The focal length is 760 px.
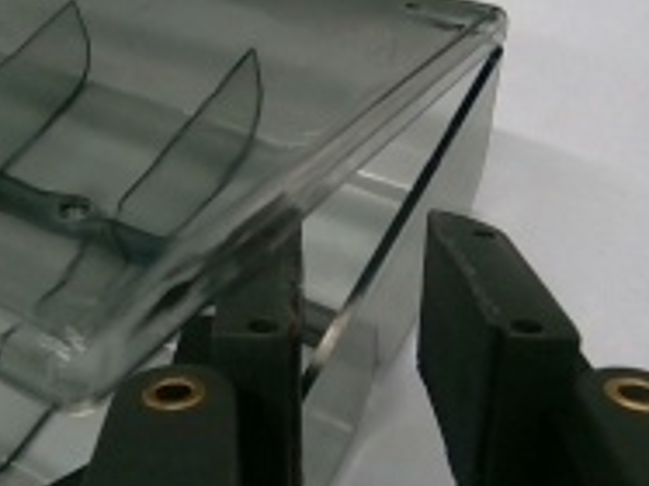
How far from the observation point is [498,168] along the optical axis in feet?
0.63

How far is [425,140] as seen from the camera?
0.20 metres

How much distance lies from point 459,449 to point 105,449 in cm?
4.0

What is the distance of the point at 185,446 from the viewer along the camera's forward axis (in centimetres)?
6.3

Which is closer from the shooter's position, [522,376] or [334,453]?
[522,376]

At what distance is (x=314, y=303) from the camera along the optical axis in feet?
0.56

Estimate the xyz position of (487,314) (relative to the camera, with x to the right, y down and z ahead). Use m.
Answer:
(0.016, 0.007, 0.077)

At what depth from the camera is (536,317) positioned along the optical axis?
77 millimetres

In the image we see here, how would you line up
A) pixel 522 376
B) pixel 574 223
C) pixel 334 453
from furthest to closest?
pixel 574 223 → pixel 334 453 → pixel 522 376

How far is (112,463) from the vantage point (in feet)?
0.20

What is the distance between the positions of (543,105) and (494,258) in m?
0.13

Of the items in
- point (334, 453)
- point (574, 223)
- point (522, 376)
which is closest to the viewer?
point (522, 376)

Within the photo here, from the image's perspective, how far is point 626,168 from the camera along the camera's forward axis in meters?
0.19

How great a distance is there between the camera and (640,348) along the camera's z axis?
16.0cm

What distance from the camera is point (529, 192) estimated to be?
0.613ft

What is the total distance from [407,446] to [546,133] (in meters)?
0.09

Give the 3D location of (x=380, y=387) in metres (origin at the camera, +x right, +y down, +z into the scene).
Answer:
(0.011, 0.030, 0.158)

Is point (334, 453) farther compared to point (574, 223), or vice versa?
point (574, 223)

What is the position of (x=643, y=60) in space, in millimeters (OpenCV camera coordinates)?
(88, -51, 212)

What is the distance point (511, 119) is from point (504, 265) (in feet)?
0.40

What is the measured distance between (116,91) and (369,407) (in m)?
0.12
